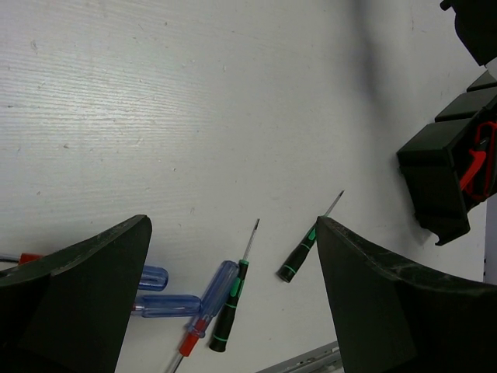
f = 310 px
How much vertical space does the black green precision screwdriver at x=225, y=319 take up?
0.6 inches
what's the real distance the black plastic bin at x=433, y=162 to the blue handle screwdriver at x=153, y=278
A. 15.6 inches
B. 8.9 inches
A.
